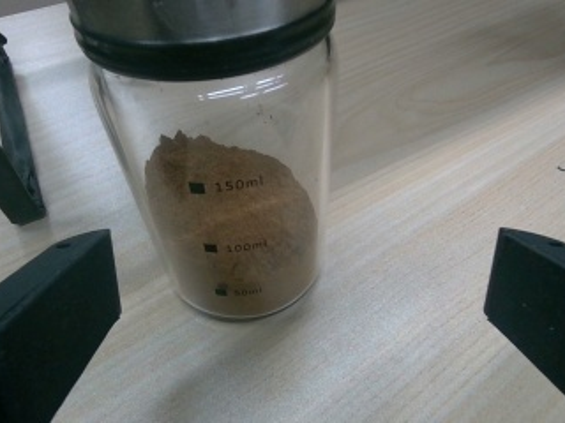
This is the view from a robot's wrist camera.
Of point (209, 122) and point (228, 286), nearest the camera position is point (209, 122).
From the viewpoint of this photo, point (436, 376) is 9.9 cm away.
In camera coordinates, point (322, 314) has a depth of 11.3 cm.
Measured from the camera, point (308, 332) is 10.9 cm away.
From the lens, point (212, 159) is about 7.2 cm away.
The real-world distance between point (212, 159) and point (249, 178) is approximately 0.8 cm.
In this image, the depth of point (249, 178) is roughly 7.6 cm.
